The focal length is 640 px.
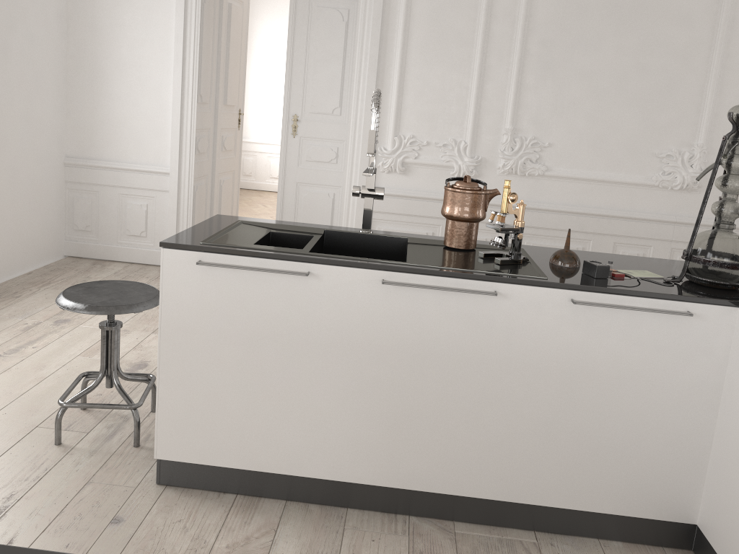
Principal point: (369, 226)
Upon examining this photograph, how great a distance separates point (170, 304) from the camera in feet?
7.07

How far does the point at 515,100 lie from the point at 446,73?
22.0 inches

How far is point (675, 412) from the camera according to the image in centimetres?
209

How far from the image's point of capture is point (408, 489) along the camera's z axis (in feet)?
7.24

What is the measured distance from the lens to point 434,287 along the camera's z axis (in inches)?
80.4

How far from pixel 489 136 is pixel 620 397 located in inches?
119

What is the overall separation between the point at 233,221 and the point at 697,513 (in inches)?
78.3

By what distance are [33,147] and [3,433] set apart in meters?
2.76

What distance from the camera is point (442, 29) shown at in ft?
15.6

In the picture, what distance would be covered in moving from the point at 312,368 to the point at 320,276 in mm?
321

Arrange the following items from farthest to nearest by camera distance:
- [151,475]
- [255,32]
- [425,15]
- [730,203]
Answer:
[255,32] > [425,15] > [151,475] > [730,203]

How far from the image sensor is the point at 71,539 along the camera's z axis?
1.96 m

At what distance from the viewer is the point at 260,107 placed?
1017cm

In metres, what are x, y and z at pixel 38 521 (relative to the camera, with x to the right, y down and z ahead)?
(-1.05, 0.94, 2.03)

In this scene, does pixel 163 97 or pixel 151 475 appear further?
pixel 163 97

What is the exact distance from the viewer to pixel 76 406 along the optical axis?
2450 mm

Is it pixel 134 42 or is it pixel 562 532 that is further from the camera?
pixel 134 42

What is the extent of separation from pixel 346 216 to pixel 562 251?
284 cm

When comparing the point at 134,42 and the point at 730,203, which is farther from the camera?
the point at 134,42

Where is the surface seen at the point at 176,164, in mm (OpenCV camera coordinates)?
(-1521, -482, 5026)

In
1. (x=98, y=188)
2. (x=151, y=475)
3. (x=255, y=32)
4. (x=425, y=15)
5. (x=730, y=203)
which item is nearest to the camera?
(x=730, y=203)

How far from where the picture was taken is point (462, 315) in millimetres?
2090

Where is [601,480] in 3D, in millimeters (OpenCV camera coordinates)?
(782, 860, 2151)
